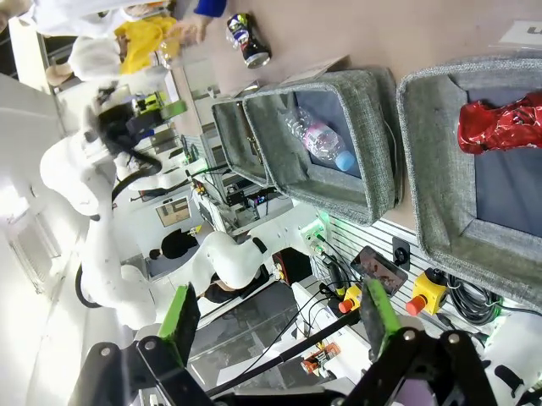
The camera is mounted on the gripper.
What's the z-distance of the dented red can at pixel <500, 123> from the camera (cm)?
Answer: 22.0 cm
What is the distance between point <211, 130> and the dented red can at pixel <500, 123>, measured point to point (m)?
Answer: 2.229 m
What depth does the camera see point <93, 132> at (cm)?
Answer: 48.8 cm
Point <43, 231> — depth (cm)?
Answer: 270.8 cm
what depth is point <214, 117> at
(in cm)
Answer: 89.2 cm
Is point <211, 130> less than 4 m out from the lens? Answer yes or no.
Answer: yes
